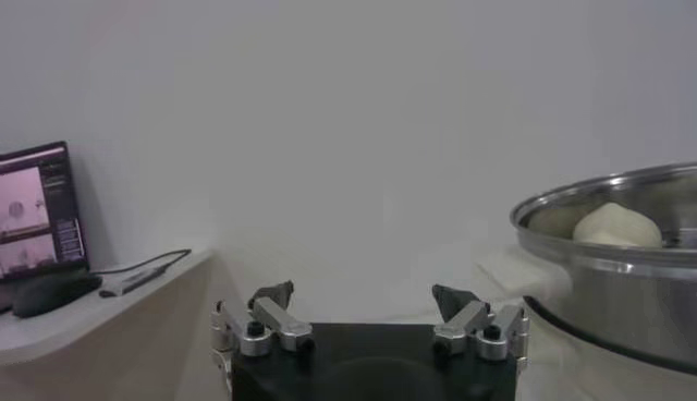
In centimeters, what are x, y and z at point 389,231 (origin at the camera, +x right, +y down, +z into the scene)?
(7.1, 5.3, 65.2)

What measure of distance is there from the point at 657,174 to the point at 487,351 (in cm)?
37.4

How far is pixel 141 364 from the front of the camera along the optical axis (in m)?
0.74

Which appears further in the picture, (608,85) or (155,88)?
(155,88)

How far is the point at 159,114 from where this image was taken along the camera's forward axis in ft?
2.22

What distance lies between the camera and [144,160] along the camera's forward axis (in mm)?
689

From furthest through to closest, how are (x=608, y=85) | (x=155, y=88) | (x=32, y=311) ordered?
1. (x=155, y=88)
2. (x=608, y=85)
3. (x=32, y=311)

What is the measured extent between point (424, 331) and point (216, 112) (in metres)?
0.62

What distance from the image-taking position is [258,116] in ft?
2.15

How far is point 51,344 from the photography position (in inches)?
14.18

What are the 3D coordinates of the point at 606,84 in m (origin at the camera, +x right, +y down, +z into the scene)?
(0.423, -0.194, 0.587)

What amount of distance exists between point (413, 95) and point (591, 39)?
0.992ft

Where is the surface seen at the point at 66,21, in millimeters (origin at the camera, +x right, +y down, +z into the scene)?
(-545, -347, 682)

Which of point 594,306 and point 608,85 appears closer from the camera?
point 594,306

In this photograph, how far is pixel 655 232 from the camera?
36.6cm

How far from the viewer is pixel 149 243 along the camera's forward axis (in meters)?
0.70

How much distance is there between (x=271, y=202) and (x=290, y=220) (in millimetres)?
49

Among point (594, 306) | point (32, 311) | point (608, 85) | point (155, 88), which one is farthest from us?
point (155, 88)

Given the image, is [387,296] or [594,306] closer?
[594,306]

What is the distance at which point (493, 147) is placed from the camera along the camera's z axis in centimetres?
61.8

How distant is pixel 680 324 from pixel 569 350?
0.08 meters

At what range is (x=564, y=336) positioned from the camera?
0.27 metres

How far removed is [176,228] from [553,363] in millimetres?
654
